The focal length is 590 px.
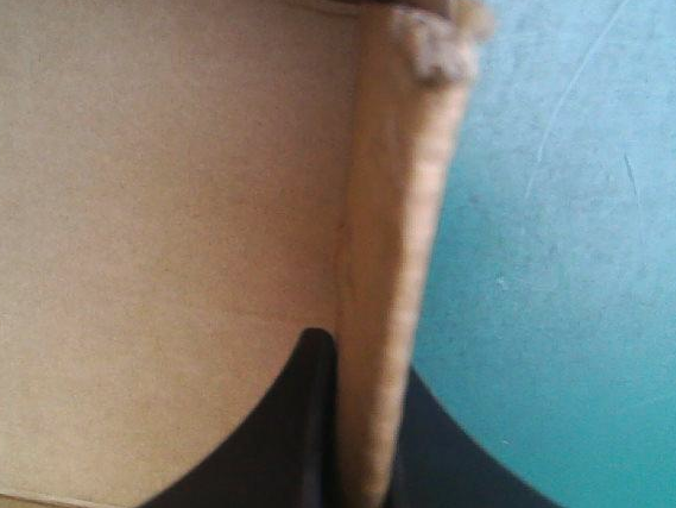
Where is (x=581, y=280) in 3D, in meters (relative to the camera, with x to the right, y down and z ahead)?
(0.072, 0.008, 0.175)

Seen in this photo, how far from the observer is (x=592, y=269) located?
174 millimetres

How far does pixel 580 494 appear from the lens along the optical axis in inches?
7.71

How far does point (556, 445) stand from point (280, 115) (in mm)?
134

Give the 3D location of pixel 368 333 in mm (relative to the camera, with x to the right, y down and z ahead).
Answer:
(6, 16, 116)

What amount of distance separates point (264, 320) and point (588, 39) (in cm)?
11.9

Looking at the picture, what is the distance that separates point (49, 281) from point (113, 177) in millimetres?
37

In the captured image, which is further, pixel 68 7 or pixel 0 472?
pixel 0 472

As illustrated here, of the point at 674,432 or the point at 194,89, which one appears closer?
the point at 194,89

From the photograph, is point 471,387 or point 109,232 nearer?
point 109,232

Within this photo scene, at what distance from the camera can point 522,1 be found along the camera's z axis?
154mm

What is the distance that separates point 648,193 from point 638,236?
1.3 centimetres

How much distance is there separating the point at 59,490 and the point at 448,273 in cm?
13.9

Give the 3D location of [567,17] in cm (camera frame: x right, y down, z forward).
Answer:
(6.2, -6.4, 15.5)

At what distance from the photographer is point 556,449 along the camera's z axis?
192mm

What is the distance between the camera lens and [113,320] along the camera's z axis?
0.573ft

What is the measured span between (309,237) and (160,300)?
4.8 cm

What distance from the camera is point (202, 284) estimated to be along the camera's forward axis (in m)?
0.171

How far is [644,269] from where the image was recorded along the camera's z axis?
0.568ft

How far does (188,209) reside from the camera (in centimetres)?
16.5

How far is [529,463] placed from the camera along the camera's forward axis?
19.4 centimetres
